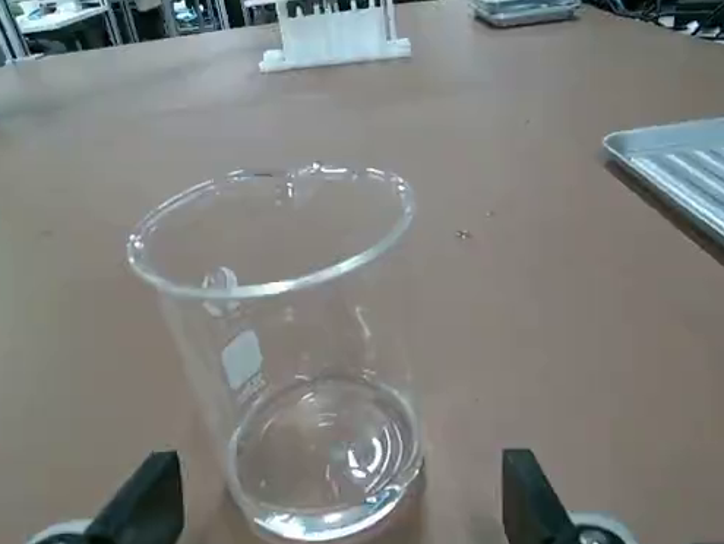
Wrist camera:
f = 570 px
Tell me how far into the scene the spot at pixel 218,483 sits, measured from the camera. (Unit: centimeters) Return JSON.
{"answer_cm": 20}
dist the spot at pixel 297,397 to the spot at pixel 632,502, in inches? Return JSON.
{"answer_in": 5}
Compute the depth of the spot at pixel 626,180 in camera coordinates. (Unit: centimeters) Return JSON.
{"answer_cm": 37}
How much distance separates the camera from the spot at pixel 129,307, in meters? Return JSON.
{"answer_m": 0.31}
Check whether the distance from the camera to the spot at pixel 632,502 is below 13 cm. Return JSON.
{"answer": false}
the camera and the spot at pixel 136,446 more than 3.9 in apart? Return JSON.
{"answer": true}
